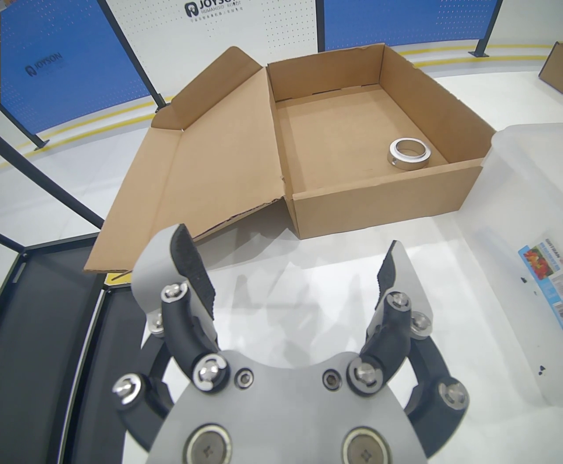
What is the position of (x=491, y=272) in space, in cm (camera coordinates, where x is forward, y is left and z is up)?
(17.5, -19.9, -3.4)

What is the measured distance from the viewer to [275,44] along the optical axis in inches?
50.97

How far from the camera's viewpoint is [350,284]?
19.9 cm

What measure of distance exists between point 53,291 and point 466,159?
797mm

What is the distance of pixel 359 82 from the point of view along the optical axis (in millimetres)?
370

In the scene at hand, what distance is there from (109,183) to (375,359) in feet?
4.382

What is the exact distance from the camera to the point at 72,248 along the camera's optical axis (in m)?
0.506

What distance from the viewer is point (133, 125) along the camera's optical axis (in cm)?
130.6

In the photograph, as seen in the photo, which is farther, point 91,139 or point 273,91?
point 91,139

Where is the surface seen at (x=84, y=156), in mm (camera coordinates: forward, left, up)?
(1214, 1126, 472)

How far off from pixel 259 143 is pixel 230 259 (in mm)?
134

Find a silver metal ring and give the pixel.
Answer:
(409,153)

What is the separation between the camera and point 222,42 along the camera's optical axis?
1241 millimetres

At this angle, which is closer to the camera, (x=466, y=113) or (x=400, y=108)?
(x=466, y=113)

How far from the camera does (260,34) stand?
1241 millimetres

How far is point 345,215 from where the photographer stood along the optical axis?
0.668 feet

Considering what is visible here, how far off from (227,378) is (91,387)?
0.456 metres

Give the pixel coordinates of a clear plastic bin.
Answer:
(519, 185)
